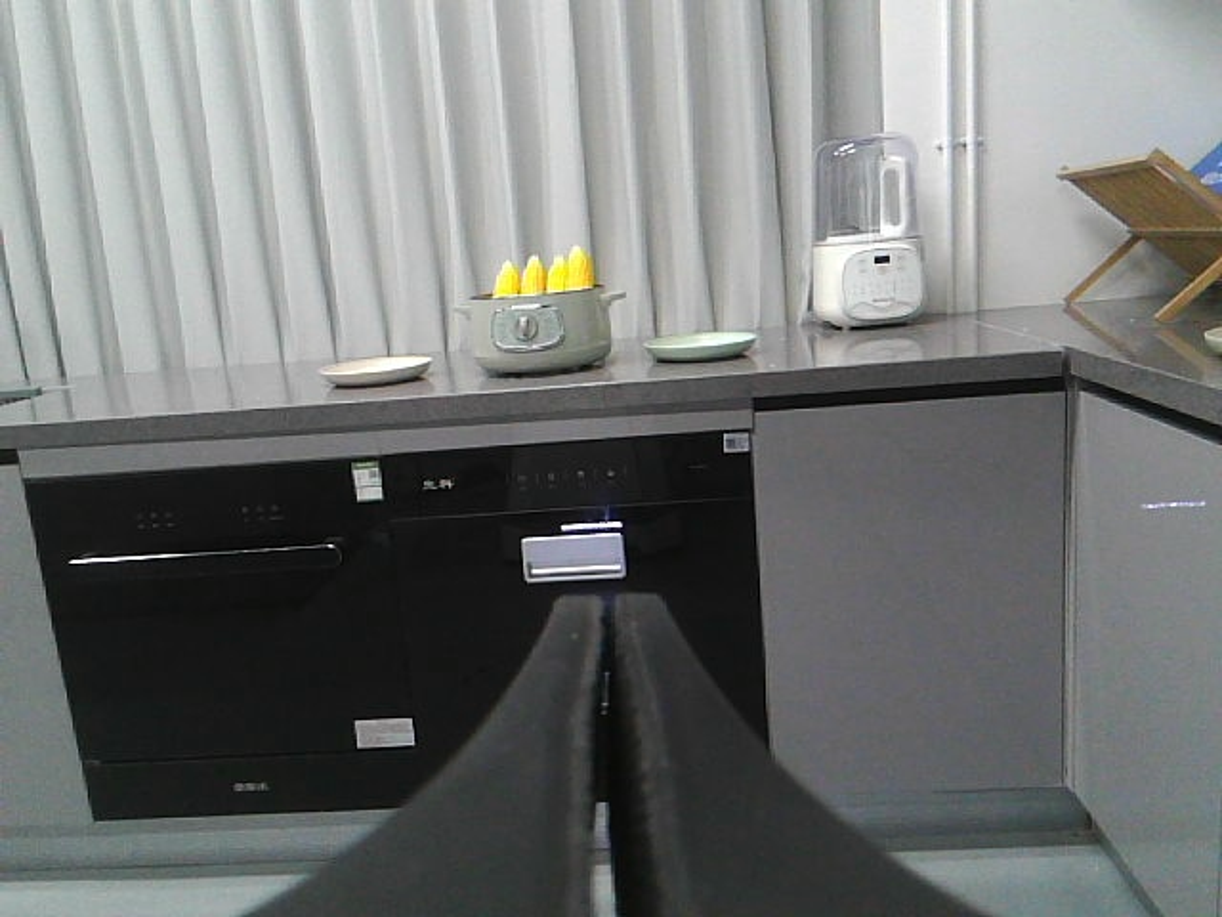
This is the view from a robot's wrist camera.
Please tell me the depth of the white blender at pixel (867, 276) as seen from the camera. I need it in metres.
1.810 m
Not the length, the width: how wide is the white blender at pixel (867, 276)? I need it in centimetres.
21.2 cm
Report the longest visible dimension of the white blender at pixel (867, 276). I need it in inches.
14.1 in
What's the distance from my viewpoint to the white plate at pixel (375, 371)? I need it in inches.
63.7 in
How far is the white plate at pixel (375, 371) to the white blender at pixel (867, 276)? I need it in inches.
36.5 in
